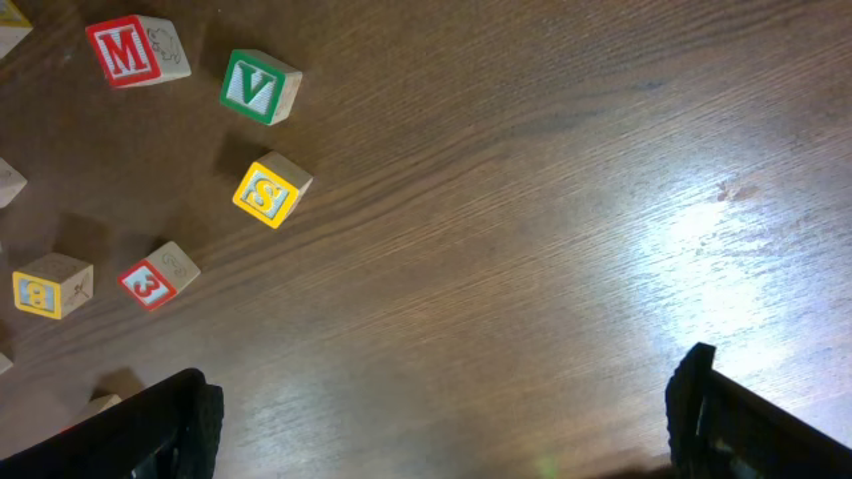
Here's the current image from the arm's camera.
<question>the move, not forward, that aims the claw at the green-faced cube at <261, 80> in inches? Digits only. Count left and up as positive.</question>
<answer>[+3.4, +2.1]</answer>
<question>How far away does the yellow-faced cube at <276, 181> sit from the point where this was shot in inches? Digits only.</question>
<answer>9.7</answer>
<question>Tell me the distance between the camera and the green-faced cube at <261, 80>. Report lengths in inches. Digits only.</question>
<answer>8.9</answer>
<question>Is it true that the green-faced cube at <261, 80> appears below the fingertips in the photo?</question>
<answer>no</answer>
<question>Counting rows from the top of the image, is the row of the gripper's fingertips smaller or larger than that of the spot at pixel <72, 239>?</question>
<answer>larger</answer>
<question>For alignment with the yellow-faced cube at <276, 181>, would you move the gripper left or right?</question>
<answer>left</answer>
